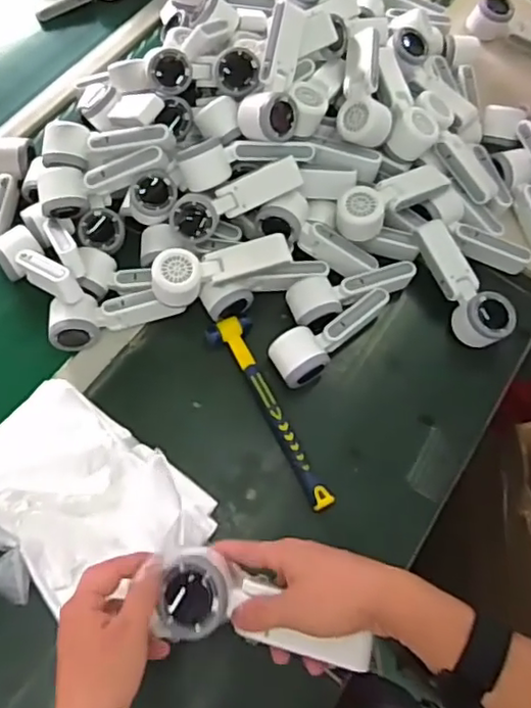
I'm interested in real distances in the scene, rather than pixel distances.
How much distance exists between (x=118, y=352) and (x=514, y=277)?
1.755ft

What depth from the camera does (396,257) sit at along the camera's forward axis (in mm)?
794

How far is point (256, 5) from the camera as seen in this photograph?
2.903ft

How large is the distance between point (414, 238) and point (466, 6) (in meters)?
0.483

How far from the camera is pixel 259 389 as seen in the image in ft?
2.447

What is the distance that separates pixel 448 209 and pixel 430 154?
84 millimetres

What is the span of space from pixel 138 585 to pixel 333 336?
0.365 metres

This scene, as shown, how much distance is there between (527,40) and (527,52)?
20 millimetres

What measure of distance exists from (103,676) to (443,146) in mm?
710

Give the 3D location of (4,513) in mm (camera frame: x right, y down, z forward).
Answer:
(-264, 153, 629)

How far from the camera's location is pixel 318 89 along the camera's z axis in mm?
759

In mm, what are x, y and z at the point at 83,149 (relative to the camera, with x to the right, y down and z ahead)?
(-230, -260, 726)

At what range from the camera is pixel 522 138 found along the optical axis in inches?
33.31

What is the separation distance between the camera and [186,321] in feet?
2.534

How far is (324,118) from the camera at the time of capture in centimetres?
78.6

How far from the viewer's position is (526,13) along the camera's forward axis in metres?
0.938

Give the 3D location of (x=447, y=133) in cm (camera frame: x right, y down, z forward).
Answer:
(24.3, -30.4, 81.4)

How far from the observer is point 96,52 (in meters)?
0.947
